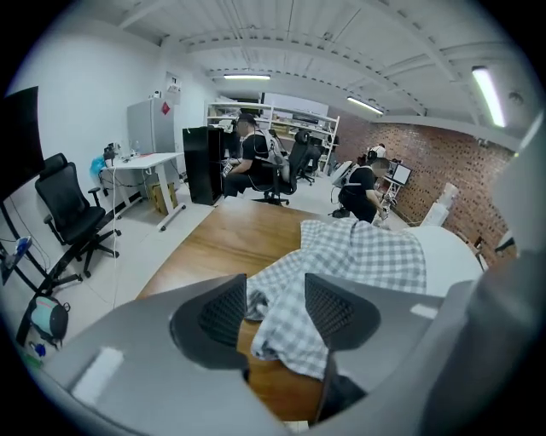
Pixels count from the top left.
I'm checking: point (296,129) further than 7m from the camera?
no
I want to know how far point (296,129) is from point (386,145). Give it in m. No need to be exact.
around 2.7m
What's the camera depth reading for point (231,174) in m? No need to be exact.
around 1.3m
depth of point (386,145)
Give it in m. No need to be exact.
around 2.8m
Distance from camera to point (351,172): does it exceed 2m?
no
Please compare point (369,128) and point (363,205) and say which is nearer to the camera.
point (363,205)
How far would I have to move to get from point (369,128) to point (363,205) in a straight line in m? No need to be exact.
around 4.1m
